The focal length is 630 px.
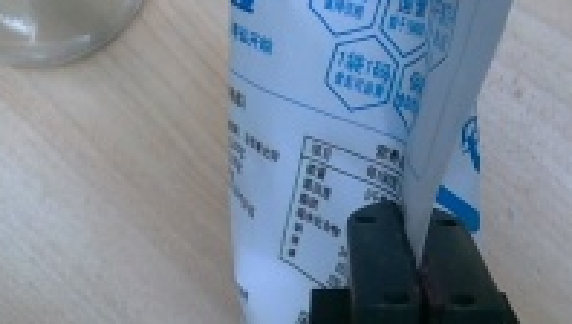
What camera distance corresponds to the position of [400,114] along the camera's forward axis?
0.124 m

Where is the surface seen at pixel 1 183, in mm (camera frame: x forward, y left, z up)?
(216, 93, -8)

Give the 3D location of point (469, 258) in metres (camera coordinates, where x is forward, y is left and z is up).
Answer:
(0.091, -0.028, -0.015)

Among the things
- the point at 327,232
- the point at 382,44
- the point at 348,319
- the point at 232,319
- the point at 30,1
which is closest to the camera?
the point at 348,319

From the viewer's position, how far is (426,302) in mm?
82

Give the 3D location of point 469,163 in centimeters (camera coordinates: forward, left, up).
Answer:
(13.7, -4.1, 0.0)

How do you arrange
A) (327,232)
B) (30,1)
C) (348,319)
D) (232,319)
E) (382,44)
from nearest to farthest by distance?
1. (348,319)
2. (382,44)
3. (327,232)
4. (30,1)
5. (232,319)

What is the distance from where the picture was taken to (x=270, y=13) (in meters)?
0.129

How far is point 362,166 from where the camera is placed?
133mm

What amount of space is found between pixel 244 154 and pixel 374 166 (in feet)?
0.108

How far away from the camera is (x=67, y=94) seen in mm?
219

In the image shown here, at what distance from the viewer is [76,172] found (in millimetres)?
215

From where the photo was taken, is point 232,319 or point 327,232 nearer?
point 327,232

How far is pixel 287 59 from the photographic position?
0.132 m

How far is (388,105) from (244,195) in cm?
4.6

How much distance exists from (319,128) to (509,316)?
6.5 centimetres

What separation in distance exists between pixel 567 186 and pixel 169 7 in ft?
0.485

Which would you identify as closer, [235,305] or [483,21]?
[483,21]

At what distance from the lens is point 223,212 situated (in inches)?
8.30

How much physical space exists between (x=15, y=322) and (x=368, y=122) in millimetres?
145

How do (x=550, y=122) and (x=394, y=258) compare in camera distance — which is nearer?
(x=394, y=258)

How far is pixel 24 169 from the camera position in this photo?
0.216 m

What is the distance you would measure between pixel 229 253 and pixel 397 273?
4.97 inches
